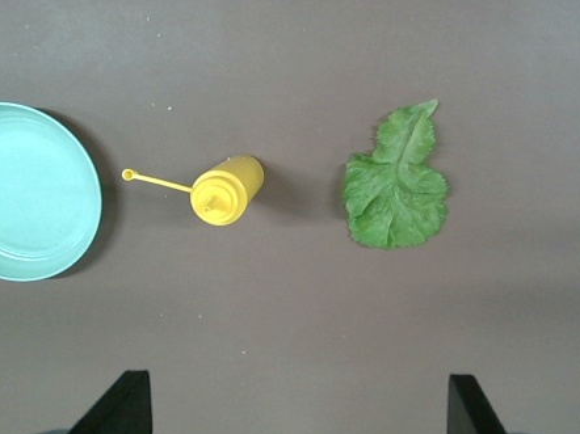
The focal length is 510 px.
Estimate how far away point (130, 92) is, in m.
0.550
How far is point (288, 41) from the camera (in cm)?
53.7
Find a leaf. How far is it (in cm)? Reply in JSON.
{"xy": [394, 193], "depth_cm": 55.5}
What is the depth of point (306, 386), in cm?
61.1
